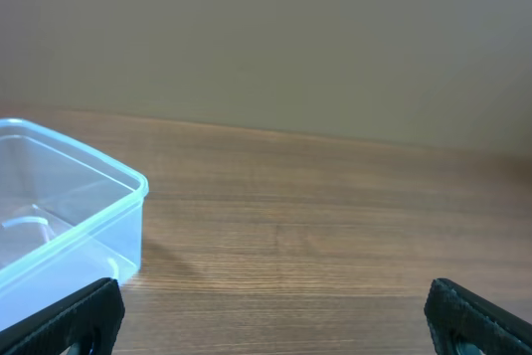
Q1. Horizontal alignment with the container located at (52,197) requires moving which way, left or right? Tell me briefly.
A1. The container located at (52,197) is positioned to the gripper's left.

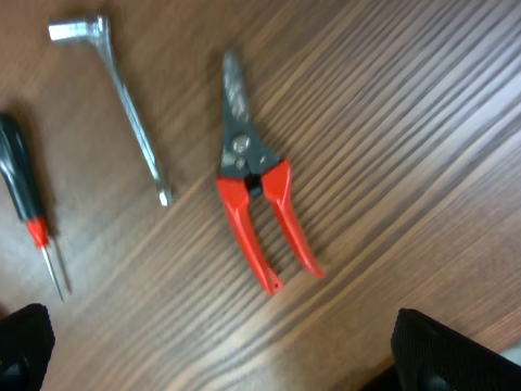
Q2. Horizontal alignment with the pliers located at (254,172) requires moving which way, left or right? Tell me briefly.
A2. The pliers located at (254,172) is positioned to the gripper's right.

